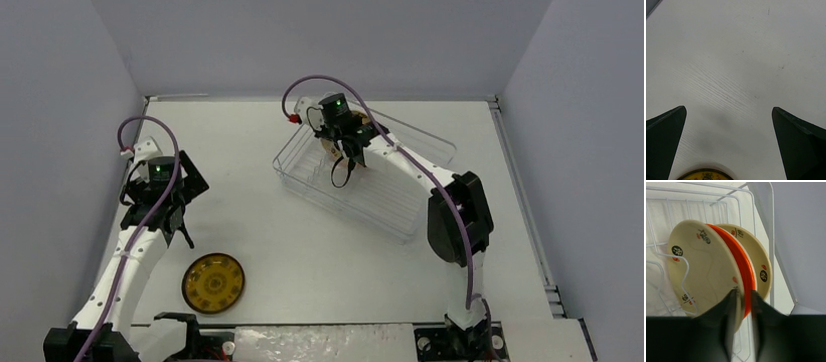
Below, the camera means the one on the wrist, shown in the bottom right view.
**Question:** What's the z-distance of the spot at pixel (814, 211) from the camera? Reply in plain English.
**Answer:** It's about 320 mm away.

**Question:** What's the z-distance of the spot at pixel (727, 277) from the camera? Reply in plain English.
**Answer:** It's about 159 mm away.

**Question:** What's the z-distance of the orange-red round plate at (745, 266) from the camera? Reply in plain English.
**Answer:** It's about 168 mm away.

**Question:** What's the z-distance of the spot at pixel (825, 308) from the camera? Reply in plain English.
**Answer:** It's about 567 mm away.

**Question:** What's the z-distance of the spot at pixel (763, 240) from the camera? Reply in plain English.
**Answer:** It's about 409 mm away.

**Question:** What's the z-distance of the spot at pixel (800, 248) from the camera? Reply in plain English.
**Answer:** It's about 424 mm away.

